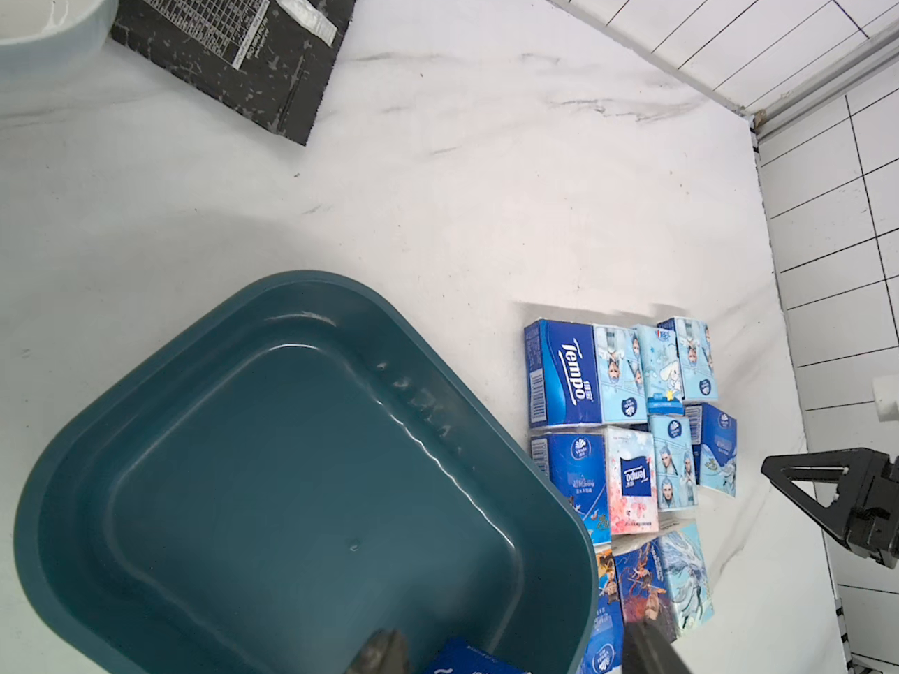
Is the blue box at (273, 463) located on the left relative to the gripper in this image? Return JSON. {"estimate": true}
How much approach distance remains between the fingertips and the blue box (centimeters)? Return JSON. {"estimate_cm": 13.8}
